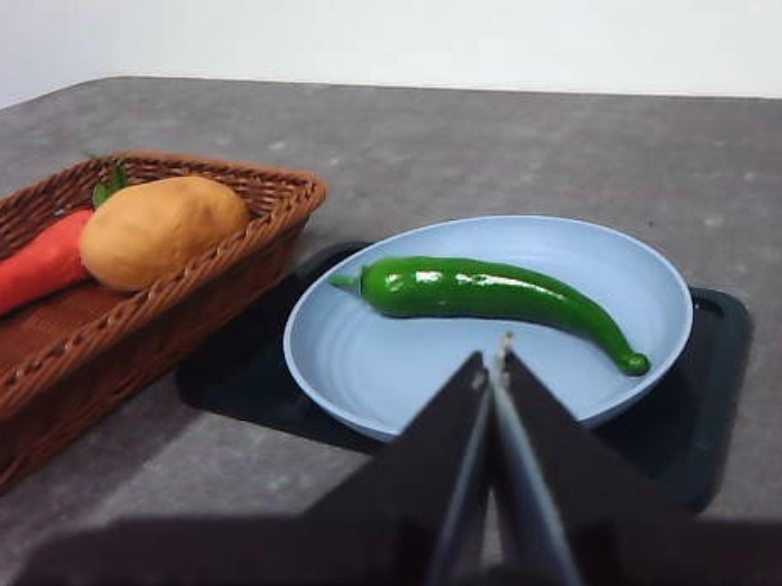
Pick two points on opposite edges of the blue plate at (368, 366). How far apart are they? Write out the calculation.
True size ≈ 19.3 cm
Opposite edges: (283, 339), (691, 310)
Size in pixels = √((691 − 283)² + (339 − 310)²) = 409 px
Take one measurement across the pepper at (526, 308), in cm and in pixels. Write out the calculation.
True size ≈ 14.0 cm
Opposite edges: (363, 269), (620, 332)
Size in pixels = √((620 − 363)² + (332 − 269)²) = 265 px
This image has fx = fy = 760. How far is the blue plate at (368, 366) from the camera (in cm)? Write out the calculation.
Distance = focal length × true size ÷ size in pixels = 760 × 19.3 ÷ 409 = 35.9 cm
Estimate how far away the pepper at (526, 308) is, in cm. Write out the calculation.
Distance = focal length × true size ÷ size in pixels = 760 × 14.0 ÷ 265 = 40.2 cm
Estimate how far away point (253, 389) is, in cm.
37.2
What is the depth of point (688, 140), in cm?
63.5
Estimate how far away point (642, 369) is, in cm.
34.5
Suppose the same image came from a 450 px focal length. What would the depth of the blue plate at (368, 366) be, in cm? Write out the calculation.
Distance = focal length × true size ÷ size in pixels = 450 × 19.3 ÷ 409 = 21.2 cm
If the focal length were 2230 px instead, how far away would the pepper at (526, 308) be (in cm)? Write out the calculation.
Distance = focal length × true size ÷ size in pixels = 2230 × 14.0 ÷ 265 = 117.8 cm
